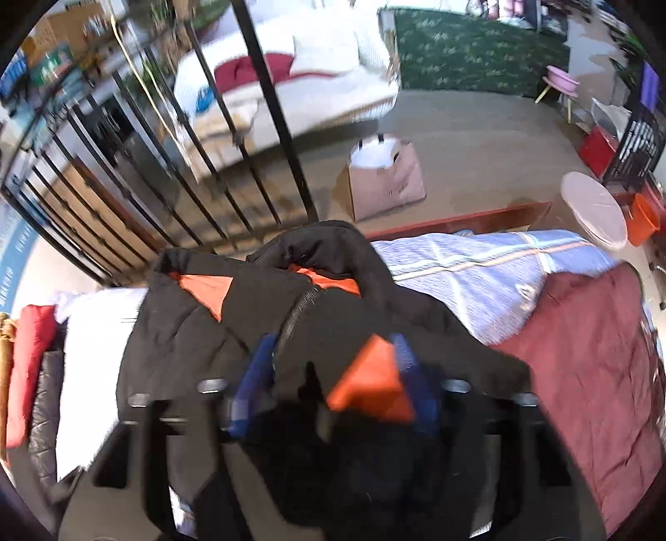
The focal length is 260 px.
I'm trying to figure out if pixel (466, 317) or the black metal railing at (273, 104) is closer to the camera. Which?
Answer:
pixel (466, 317)
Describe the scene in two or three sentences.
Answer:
A gripper is held over a dark jacket with orange parts, which lies among other clothes and fabrics. Beyond it is a room with a pale, cushioned seat, a paper bag on the floor and a dark metal railing. Various household items are scattered around the edges.
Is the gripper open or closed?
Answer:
It's open
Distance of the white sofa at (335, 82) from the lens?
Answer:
roughly 973 mm
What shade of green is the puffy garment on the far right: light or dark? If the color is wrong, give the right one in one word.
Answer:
Maroon
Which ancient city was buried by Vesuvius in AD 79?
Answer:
Pompeii
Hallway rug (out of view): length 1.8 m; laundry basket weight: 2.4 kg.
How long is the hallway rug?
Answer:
1.8 m
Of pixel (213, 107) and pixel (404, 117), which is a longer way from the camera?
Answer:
pixel (404, 117)
